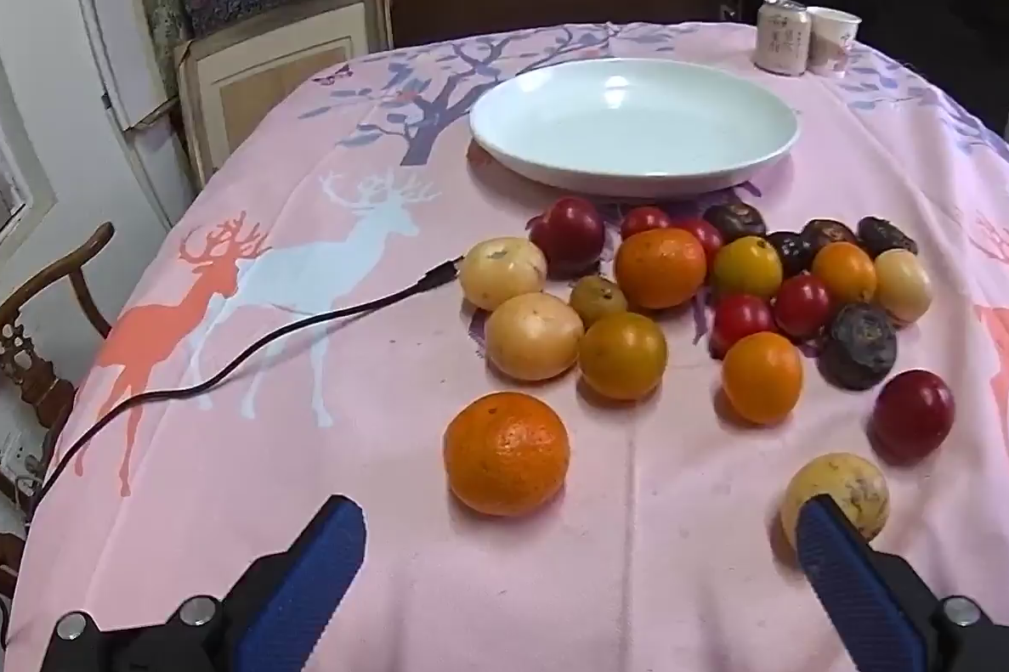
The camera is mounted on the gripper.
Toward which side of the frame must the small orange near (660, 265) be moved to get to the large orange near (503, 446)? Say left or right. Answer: left
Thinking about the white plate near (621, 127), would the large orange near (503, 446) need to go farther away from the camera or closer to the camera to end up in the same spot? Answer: farther
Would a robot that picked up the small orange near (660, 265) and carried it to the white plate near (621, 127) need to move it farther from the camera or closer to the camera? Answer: farther
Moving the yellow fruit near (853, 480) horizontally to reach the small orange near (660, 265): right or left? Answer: left
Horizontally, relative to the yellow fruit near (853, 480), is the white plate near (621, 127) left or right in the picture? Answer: left
